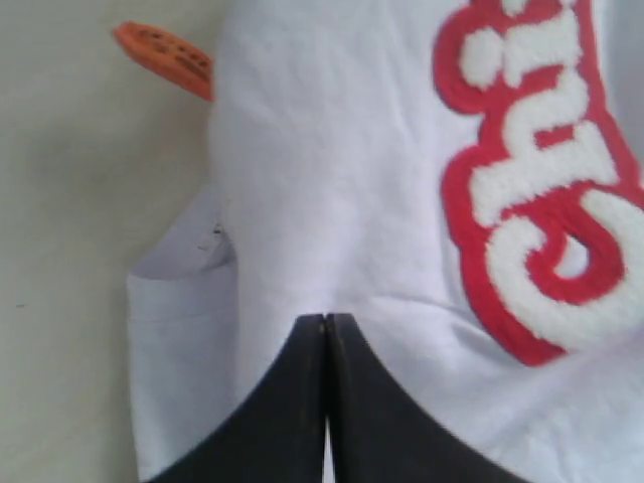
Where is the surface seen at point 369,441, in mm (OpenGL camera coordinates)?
(7, -30, -67)

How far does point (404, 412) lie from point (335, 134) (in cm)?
9.1

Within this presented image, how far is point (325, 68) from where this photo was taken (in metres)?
0.146

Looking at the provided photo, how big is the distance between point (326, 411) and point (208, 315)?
103 mm

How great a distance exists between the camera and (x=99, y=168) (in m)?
0.206

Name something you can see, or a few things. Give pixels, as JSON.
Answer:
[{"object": "lettering", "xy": [543, 220]}]

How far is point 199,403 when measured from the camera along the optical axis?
0.183 metres

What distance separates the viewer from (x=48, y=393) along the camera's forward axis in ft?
0.600

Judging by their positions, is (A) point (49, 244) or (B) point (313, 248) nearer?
(B) point (313, 248)

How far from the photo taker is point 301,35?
0.144 metres

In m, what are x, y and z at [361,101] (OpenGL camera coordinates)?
(0.013, 0.035, -0.149)

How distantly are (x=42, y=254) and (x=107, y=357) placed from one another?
49 millimetres

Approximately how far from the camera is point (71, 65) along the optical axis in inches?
8.62

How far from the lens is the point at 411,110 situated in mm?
155

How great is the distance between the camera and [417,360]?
158mm

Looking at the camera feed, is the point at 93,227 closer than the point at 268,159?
No
